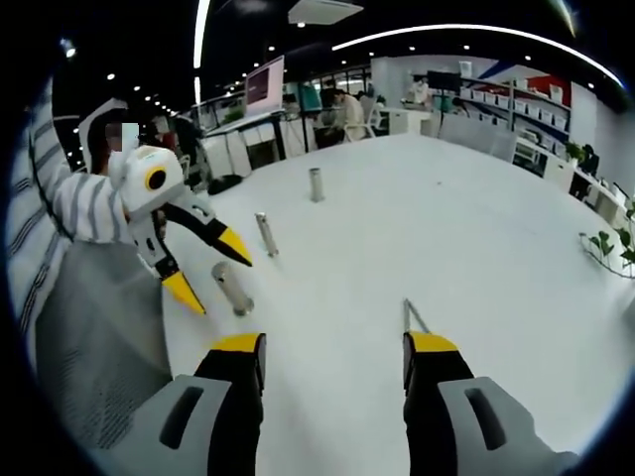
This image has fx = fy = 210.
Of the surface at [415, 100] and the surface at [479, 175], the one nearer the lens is the surface at [479, 175].
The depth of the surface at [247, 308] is 212mm.
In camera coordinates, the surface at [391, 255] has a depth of 266mm.
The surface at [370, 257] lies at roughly 267mm from the camera.
